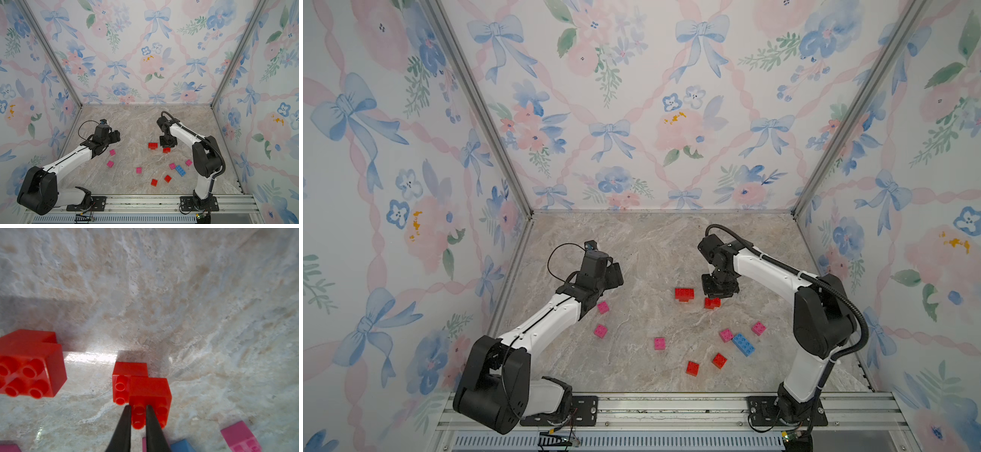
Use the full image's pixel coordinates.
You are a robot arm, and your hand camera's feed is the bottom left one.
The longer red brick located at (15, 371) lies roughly 8.9 cm from the fingertips.
